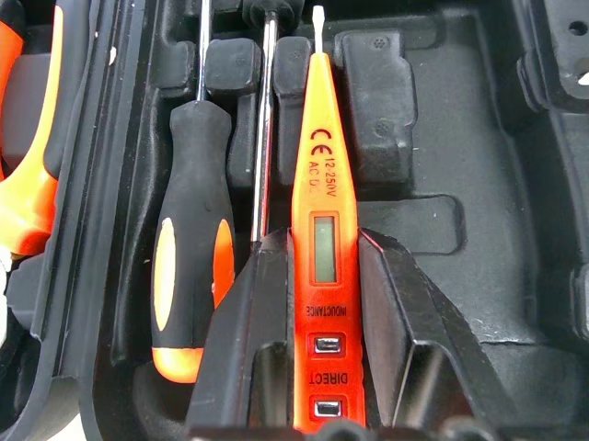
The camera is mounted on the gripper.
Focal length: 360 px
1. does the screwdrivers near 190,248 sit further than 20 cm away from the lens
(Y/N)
N
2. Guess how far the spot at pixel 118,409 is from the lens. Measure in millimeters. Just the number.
96
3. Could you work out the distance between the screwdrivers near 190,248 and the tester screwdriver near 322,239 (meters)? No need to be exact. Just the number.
0.04
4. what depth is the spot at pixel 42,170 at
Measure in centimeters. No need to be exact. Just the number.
11
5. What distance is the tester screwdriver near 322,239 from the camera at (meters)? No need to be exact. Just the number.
0.09
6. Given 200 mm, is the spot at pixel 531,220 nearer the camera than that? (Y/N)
Y
